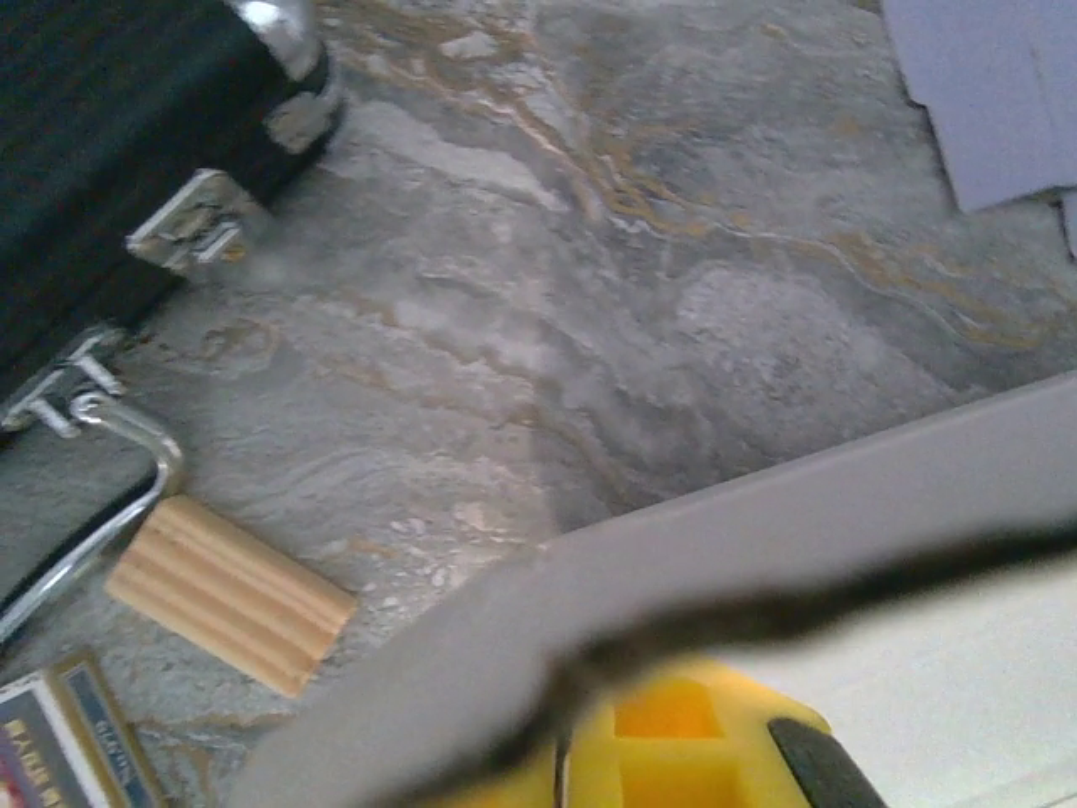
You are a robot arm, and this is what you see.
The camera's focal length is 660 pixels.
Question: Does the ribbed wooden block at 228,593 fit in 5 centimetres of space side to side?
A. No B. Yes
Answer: B. Yes

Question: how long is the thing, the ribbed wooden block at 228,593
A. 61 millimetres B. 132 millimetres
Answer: A. 61 millimetres

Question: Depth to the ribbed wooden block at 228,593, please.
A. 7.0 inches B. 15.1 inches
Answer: A. 7.0 inches

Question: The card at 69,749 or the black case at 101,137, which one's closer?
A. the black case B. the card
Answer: A. the black case

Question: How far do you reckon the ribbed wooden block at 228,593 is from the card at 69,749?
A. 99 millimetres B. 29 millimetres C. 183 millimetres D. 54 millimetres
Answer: D. 54 millimetres

